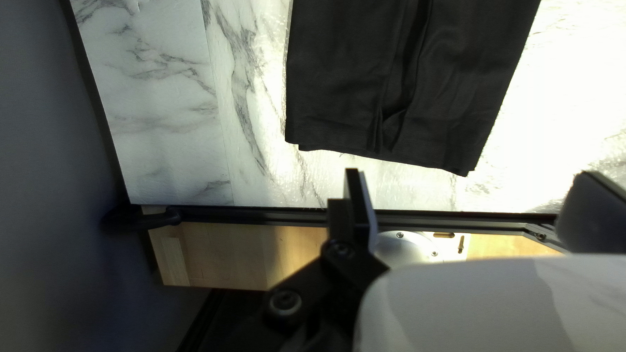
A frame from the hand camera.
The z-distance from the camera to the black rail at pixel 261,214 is 19 inches.
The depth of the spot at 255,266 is 22 inches.
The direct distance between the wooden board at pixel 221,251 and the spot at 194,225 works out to 2 inches.
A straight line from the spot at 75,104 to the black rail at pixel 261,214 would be 11 inches long.
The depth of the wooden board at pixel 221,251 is 22 inches.
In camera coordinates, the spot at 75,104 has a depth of 18 inches.
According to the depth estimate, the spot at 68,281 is 18 inches from the camera.
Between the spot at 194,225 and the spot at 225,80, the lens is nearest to the spot at 225,80.
